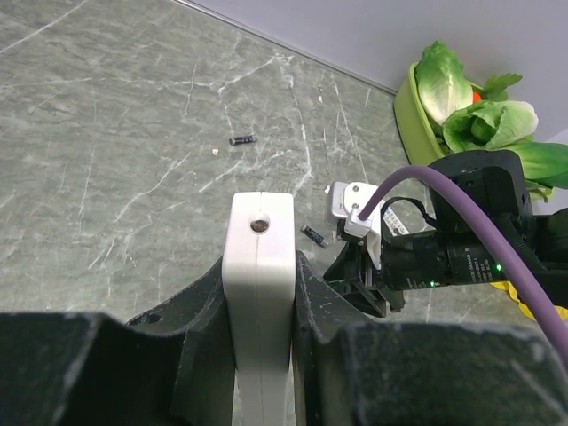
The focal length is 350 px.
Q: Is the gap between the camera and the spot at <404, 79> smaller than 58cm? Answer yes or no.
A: No.
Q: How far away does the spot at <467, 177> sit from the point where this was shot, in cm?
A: I'd estimate 27.4cm.
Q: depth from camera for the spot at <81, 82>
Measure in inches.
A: Roughly 16.6in.
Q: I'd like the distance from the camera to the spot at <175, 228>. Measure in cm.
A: Somewhere near 39.5cm.
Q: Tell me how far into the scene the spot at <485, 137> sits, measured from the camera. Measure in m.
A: 0.531m.
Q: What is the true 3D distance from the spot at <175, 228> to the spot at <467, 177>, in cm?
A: Roughly 29.8cm.
